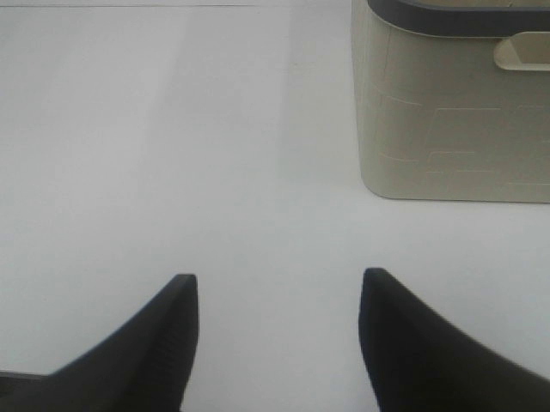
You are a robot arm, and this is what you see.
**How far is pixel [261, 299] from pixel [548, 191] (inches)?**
Approximately 11.3 inches

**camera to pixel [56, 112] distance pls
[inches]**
Approximately 21.4 inches

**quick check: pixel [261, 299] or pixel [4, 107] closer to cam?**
Pixel [261, 299]

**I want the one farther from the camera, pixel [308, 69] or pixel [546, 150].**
Pixel [308, 69]

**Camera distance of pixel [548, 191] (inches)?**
Approximately 16.1 inches

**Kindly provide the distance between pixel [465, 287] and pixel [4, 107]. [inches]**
Approximately 22.5 inches

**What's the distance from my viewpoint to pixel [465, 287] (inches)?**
Approximately 15.0 inches

